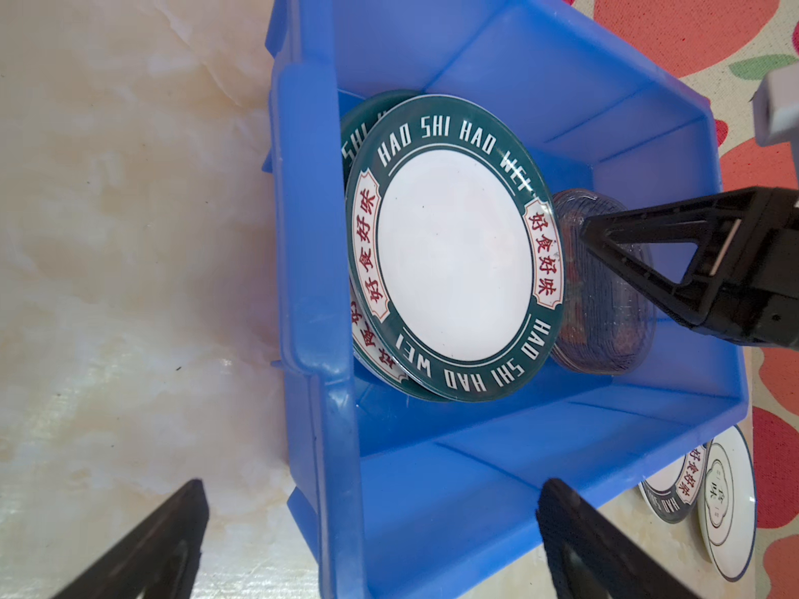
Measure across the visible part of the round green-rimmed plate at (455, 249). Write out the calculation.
True size ≈ 17.6 cm
Edge pixels: (446, 96), (464, 400)
Size in the image = √((464 - 446)² + (400 - 96)²) = 305 px
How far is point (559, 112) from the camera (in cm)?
26.7
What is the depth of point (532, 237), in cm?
25.6
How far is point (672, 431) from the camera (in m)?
0.219
